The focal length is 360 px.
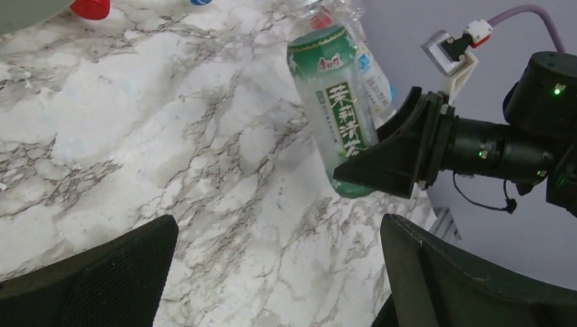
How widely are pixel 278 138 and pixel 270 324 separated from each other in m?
0.236

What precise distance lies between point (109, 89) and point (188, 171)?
0.358 ft

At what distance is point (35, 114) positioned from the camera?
299 mm

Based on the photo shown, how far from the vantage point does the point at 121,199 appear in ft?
1.088

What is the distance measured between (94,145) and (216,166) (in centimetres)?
12.8

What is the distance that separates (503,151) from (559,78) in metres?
0.083

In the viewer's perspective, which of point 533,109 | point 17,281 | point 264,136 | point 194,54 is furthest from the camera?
point 264,136

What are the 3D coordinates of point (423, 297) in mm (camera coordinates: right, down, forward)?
(39, 39, 102)

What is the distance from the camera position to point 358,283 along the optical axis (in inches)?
21.49

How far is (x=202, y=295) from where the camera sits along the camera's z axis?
1.201 ft

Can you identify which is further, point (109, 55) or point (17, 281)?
point (109, 55)

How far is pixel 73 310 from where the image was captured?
79 millimetres

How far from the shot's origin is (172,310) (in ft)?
1.120

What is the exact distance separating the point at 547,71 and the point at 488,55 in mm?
401

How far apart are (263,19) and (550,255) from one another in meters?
0.732

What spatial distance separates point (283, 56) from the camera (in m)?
0.532

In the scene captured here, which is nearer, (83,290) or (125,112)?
(83,290)

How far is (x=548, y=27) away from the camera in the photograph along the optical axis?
579 mm

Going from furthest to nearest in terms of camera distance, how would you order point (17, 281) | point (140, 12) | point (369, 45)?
point (369, 45) → point (140, 12) → point (17, 281)

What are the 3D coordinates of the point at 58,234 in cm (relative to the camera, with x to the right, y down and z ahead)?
(-18.8, 5.8, 29.2)

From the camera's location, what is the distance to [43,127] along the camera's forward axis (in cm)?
30.1

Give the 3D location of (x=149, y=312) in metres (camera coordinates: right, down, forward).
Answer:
(-0.048, 0.051, 0.121)
